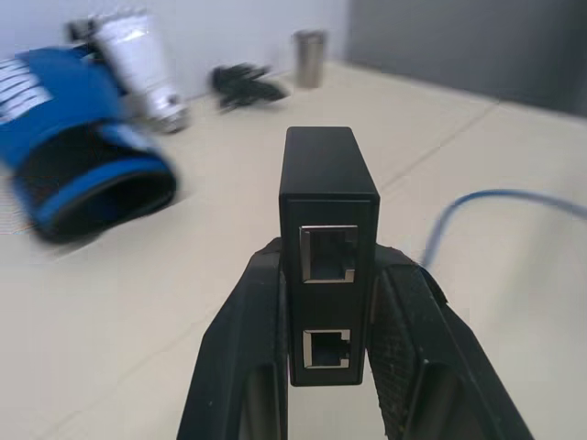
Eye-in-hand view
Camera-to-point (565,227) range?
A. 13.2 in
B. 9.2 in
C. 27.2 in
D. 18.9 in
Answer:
A. 13.2 in
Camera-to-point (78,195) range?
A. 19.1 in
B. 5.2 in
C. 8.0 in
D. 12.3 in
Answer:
D. 12.3 in
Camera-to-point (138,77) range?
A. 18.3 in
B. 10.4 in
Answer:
A. 18.3 in
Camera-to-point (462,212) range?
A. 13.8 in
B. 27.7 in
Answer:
A. 13.8 in
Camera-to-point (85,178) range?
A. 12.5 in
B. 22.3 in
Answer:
A. 12.5 in
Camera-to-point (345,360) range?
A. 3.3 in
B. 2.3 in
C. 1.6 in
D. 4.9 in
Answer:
A. 3.3 in
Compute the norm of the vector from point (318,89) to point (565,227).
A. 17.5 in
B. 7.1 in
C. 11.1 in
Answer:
A. 17.5 in
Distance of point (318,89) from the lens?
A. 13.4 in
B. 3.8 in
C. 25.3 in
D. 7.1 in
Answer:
C. 25.3 in
